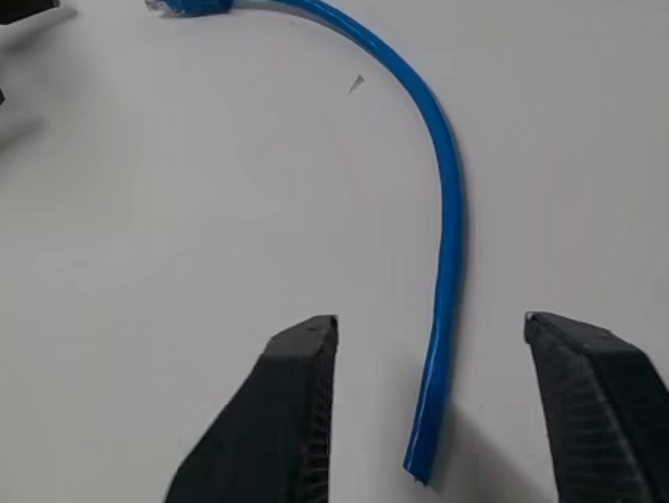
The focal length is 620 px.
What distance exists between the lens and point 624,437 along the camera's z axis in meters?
0.062

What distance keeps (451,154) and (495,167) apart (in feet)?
0.037

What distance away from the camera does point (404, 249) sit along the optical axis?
5.77 inches

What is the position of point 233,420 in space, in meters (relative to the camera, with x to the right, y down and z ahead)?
(-0.011, 0.019, 0.070)

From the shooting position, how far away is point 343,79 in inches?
7.40

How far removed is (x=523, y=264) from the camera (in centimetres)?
13.1

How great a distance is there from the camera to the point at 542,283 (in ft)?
0.416

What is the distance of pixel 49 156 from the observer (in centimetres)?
24.4

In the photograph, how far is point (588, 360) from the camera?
73 mm

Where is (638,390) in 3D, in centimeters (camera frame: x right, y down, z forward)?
(3.4, 1.6, 6.7)

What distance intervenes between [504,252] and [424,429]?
4.3 centimetres

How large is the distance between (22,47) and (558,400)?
11.80 inches

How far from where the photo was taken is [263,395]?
72 mm

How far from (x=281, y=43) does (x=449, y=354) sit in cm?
13.1

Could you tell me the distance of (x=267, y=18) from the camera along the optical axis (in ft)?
0.734

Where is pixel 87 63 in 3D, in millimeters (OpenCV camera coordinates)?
(-102, -78, 266)
